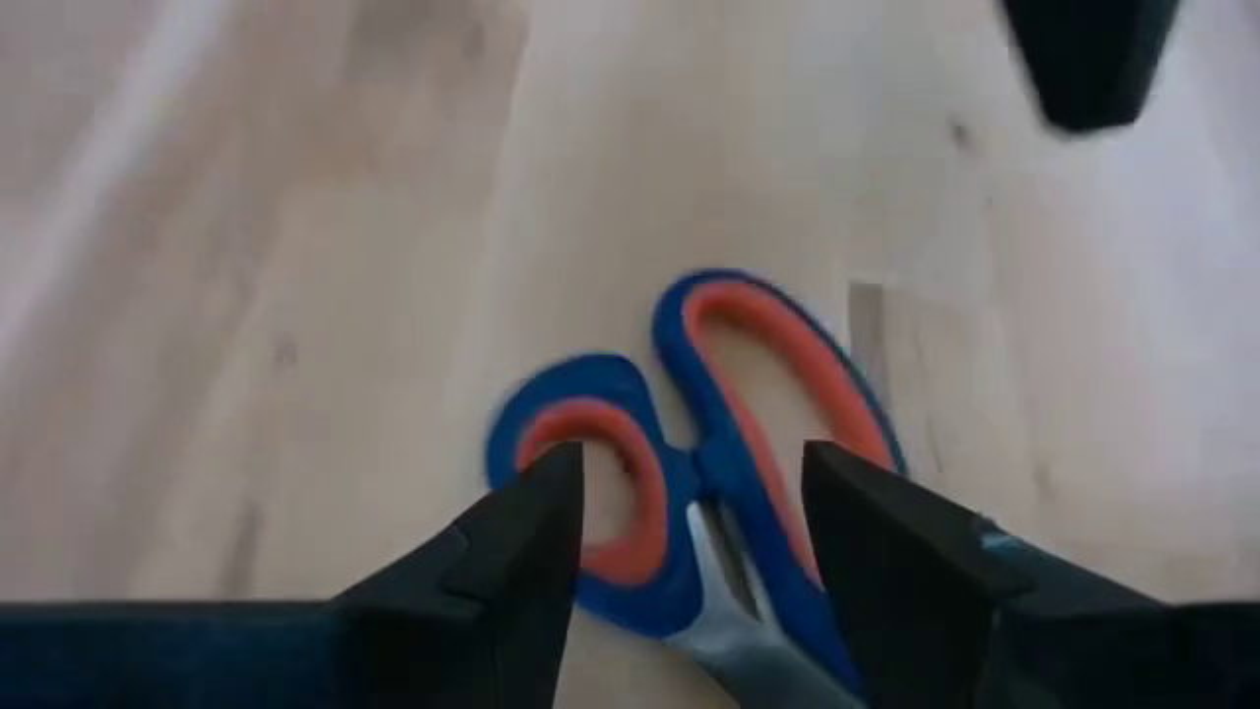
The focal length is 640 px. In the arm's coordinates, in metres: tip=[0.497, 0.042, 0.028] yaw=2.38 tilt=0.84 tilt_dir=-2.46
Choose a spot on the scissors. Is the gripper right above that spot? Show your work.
Scissors: at (727, 465)
Going straight down, the gripper lands at: (671, 495)
Offset right in the picture: about 0.011 m
Offset up in the picture: about 0.007 m
Picture right, in the arm's axes = (cos(yaw), sin(yaw)) = (cos(2.38), sin(2.38)) = (-0.724, 0.690)
Picture up, in the arm's axes = (-sin(yaw), cos(yaw)) = (-0.690, -0.724)
Move = offset right * picture right + offset up * picture up = 0.011 * (-0.724, 0.690) + 0.007 * (-0.690, -0.724) = (-0.013, 0.003) m
New position = tip + move = (0.497, 0.042) + (-0.013, 0.003) = (0.484, 0.045) m
Length of the move = sqrt((-0.013)^2 + 0.003^2) = 0.013 m
Lined up (within 0.02 m)? 0.013 < 0.02, so yes
